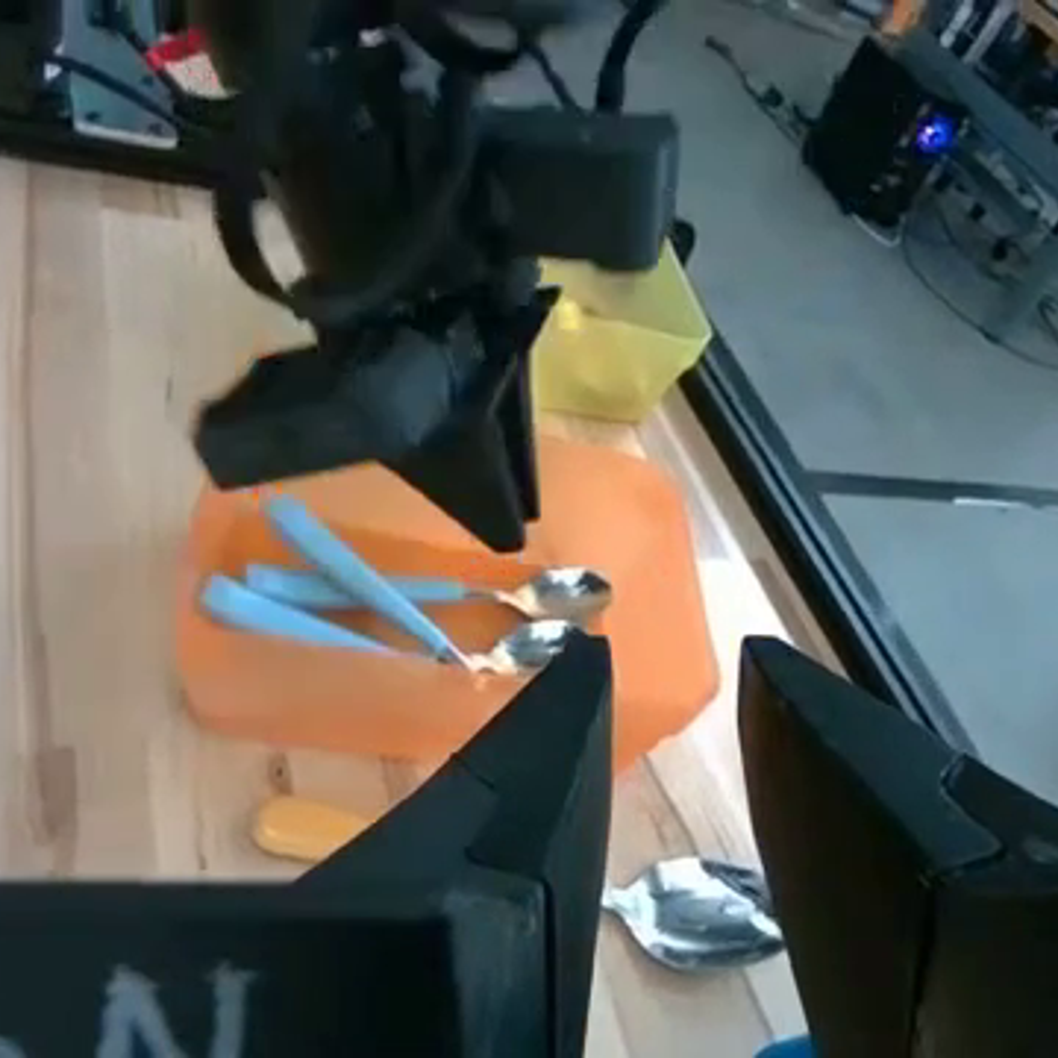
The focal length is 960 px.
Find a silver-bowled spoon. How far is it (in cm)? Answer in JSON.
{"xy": [692, 906], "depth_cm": 33.4}
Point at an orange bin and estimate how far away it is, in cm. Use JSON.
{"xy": [280, 692], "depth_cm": 31.4}
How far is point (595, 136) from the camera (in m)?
0.251
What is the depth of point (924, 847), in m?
0.062
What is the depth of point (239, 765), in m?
0.324
